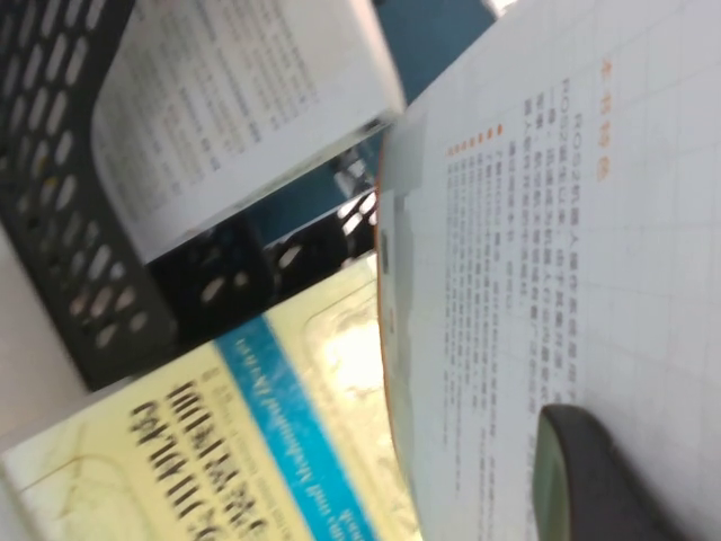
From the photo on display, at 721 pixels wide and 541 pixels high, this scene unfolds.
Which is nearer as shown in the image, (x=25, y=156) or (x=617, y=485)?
(x=617, y=485)

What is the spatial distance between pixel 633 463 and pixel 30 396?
0.38 metres

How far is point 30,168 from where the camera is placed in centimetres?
38.3

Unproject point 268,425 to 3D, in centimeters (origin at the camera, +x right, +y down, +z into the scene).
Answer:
(-4.7, 7.8, 36.4)

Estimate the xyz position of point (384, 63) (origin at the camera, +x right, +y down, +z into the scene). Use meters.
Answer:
(0.012, -0.092, 0.290)

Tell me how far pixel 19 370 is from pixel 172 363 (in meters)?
0.12

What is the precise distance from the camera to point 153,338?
359 mm

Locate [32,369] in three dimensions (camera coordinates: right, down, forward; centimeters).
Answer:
(-18.9, 5.2, 39.9)

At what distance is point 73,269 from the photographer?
38.1cm

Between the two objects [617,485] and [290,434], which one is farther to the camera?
[290,434]

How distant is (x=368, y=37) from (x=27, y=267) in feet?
0.82

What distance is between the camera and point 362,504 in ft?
1.28

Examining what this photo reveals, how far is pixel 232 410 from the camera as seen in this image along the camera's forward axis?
0.35m

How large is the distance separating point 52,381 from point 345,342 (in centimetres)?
17.5

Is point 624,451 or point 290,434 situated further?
point 290,434

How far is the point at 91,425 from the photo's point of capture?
0.974 feet

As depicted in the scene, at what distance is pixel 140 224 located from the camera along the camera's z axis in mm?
372

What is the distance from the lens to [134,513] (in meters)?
0.30

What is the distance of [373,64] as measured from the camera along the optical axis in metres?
0.29

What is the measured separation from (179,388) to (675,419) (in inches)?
11.07
